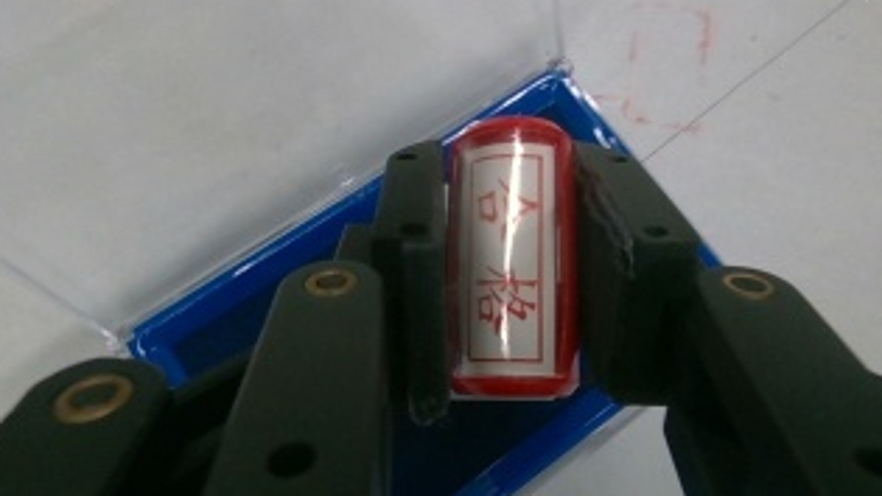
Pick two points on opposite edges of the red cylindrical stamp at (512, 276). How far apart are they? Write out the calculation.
Actual span ≈ 4.7 cm
Edge pixels: (512, 119), (512, 396)
Span in the image = 396 - 119 = 277 px
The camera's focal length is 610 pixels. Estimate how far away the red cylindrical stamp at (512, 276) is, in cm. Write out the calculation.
Distance = focal length * actual span / span in the image = 610 * 4.7 / 277 = 10.4 cm
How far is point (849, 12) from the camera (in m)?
0.195
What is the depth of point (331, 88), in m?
0.180
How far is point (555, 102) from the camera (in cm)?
16.5
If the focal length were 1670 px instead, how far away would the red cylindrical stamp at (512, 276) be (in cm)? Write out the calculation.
Distance = focal length * actual span / span in the image = 1670 * 4.7 / 277 = 28.3 cm
